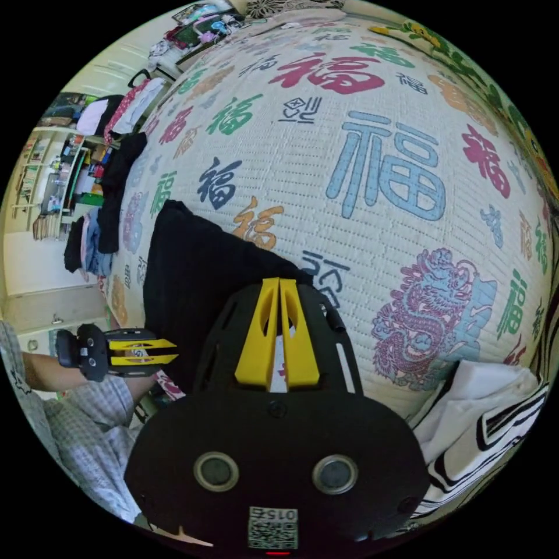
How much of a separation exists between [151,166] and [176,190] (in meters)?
0.25

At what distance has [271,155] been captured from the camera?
198 millimetres

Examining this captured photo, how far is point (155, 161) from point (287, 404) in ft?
2.06

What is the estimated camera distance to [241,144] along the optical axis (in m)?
0.21

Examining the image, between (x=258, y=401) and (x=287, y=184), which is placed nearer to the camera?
(x=258, y=401)

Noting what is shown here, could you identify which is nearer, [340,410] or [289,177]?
[340,410]

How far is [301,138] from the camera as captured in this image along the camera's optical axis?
0.590ft

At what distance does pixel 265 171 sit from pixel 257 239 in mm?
103

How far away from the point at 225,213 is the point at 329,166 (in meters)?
0.16

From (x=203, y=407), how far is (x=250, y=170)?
271 mm

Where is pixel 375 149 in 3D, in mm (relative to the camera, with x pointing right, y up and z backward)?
(127, 173, -146)

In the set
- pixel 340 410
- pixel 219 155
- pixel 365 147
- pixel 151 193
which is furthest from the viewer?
pixel 151 193

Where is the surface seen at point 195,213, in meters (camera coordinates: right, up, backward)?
(-0.148, 0.124, -0.257)

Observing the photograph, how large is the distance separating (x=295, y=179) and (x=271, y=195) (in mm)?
38

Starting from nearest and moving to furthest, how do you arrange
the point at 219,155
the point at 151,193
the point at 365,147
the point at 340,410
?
the point at 340,410
the point at 365,147
the point at 219,155
the point at 151,193

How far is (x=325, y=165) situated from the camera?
174 mm

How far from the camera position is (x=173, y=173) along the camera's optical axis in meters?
0.29

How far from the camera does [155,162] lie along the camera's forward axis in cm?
32.8

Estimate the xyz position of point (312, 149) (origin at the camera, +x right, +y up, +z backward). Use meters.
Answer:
(0.047, 0.182, -0.177)

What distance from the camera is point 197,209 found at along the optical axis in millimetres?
254

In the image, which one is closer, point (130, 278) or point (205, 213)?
point (205, 213)

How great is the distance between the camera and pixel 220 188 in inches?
9.17

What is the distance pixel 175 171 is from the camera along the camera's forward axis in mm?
282
